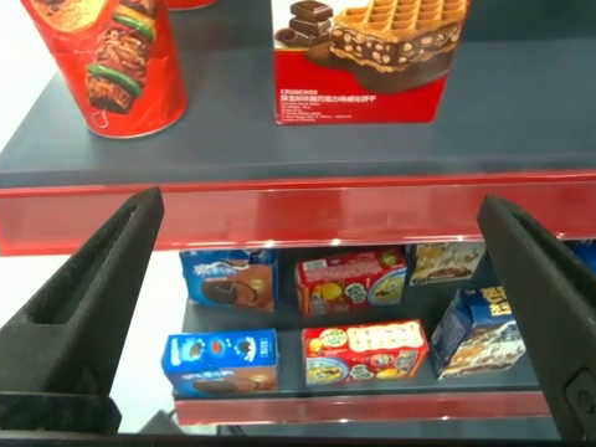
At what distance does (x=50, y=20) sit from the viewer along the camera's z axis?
19.3 centimetres

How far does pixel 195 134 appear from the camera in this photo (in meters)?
0.24

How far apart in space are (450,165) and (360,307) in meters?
0.37

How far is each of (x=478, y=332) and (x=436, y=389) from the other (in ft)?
0.39

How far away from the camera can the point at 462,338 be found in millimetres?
444

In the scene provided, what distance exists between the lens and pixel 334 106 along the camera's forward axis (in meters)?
0.24

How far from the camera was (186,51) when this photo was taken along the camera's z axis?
30.8 centimetres

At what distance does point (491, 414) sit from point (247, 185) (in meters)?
0.52

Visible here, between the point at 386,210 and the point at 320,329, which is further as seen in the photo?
the point at 320,329

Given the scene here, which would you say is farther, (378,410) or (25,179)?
(378,410)

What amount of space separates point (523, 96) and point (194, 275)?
42.0 cm

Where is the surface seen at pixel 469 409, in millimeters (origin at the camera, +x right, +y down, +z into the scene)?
(229, 247, 539)

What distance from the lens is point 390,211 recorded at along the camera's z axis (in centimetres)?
23.2

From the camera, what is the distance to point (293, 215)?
0.753 feet

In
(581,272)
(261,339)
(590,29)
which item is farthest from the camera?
(261,339)

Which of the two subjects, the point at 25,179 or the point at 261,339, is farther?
the point at 261,339

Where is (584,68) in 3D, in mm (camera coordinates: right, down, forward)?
(207, -112, 297)

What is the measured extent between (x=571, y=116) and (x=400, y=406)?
0.40 meters

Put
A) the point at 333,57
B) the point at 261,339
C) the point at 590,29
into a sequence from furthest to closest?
the point at 261,339, the point at 590,29, the point at 333,57

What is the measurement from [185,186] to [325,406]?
0.39 m

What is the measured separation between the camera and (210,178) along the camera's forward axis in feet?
0.74

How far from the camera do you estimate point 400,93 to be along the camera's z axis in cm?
23.4

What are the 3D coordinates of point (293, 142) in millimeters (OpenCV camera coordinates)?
(-3, -48, 239)
